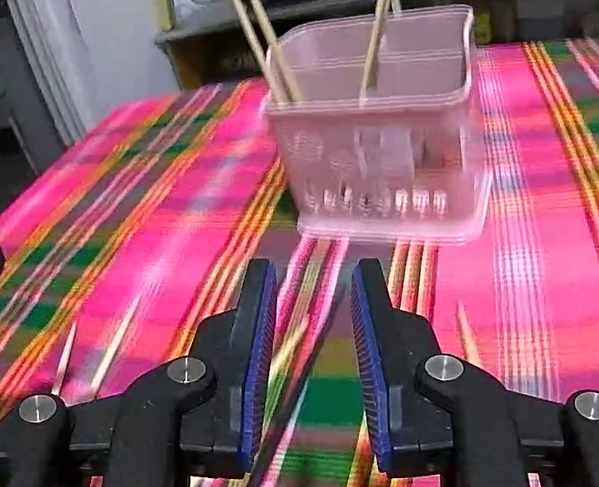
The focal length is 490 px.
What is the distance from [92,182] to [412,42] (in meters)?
0.426

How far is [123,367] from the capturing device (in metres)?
0.319

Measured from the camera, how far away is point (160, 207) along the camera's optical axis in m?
0.479

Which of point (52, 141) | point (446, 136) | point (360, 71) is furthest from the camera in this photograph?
point (52, 141)

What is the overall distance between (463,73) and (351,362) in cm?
19.6

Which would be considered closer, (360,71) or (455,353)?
(455,353)

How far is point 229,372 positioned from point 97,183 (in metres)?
0.542

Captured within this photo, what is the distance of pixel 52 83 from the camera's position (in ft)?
4.057

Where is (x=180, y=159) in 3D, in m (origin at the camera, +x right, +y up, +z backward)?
(-0.140, 0.095, -0.557)

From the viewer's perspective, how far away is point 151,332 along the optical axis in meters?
0.341

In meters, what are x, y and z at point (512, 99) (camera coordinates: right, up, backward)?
(0.227, 0.146, -0.469)

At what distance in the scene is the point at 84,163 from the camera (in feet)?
2.050

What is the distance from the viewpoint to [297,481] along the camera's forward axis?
0.229 m

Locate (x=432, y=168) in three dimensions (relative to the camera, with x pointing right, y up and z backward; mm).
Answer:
(85, 47, -305)

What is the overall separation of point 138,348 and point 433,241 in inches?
8.71

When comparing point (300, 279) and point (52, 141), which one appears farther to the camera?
point (52, 141)

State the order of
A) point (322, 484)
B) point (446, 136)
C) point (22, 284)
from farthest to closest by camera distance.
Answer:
point (22, 284) → point (446, 136) → point (322, 484)

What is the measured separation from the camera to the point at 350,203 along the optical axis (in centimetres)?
35.3

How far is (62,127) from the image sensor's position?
1375 mm

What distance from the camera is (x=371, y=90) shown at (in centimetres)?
32.5

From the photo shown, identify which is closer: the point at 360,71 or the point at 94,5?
the point at 360,71

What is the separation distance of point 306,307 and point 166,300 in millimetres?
112

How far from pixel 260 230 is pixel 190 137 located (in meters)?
0.253
